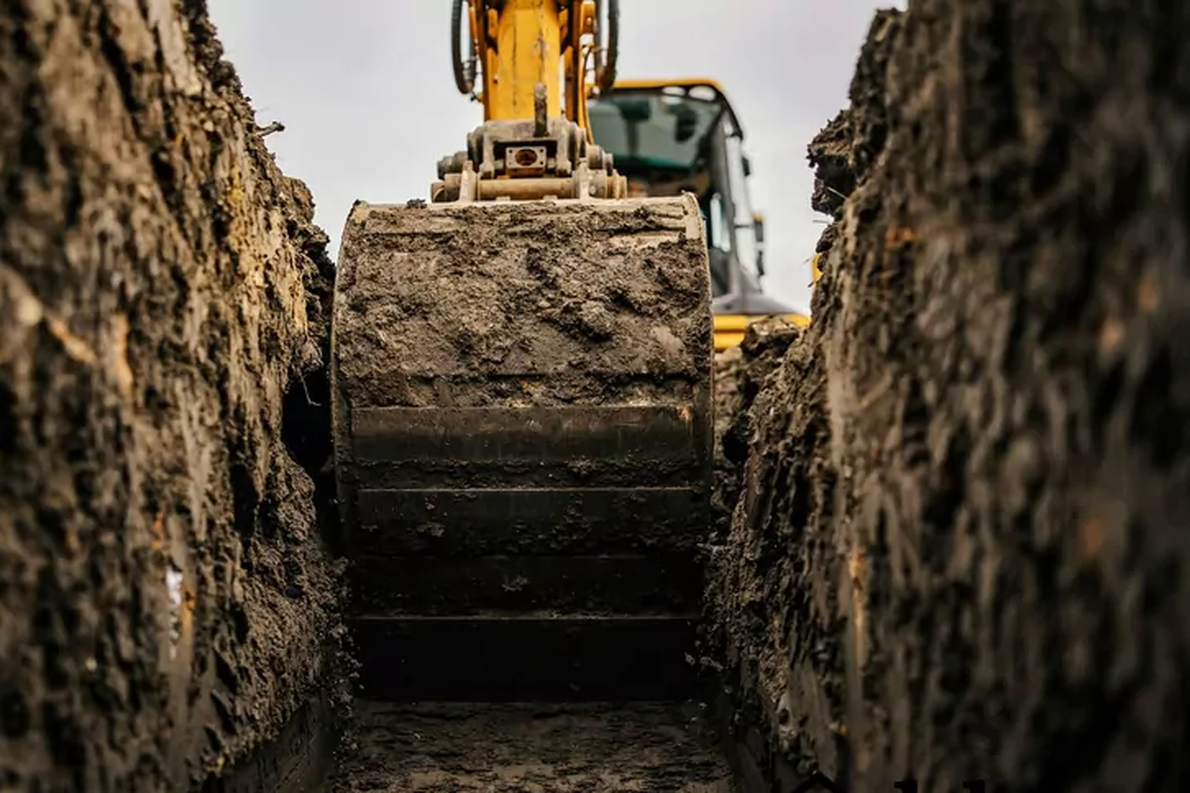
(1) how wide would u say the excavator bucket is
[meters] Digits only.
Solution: 0.58
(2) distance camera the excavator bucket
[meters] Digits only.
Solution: 2.95
